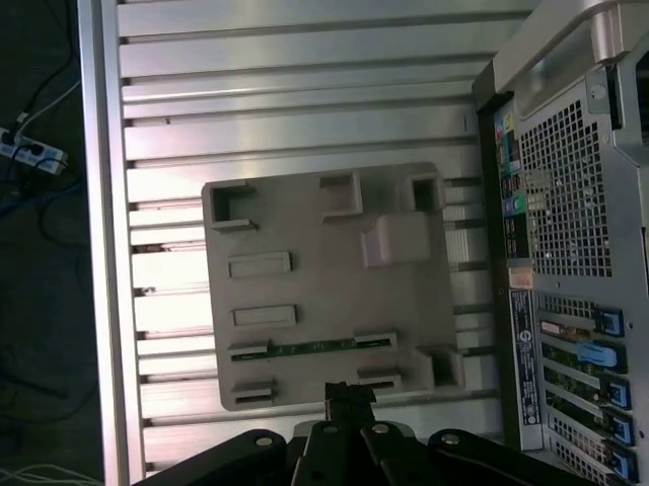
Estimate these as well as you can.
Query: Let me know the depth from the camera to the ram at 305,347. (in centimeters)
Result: I'd estimate 35.6 cm.
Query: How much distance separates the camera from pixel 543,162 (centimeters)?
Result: I'd estimate 29.1 cm.
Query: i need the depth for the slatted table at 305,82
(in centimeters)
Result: The camera is 37.7 cm from the slatted table at 305,82.
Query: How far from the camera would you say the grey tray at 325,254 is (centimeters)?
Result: Roughly 36.2 cm from the viewpoint.
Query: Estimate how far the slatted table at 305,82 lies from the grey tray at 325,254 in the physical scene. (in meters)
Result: Estimated: 0.163 m.
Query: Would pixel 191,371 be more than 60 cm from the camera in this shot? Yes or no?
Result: No.
